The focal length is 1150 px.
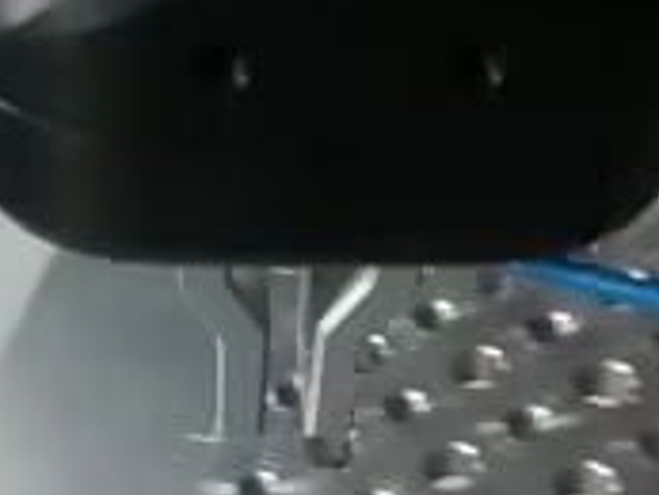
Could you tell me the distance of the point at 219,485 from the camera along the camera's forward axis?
0.626 feet

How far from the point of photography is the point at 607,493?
0.18m

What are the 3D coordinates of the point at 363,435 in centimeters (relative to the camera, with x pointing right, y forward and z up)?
(0.6, 19.3, -3.1)

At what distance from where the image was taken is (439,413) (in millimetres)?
194

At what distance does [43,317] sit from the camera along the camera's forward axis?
22.4cm

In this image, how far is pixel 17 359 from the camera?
218 millimetres

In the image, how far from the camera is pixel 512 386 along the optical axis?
0.20 meters

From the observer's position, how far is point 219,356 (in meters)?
0.21

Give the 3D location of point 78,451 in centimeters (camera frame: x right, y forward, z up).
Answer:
(-4.5, 20.0, -3.6)

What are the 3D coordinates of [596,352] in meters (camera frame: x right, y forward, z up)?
(0.044, 0.197, -0.018)

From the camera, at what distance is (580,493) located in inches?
7.08

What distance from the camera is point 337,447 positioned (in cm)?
19.2
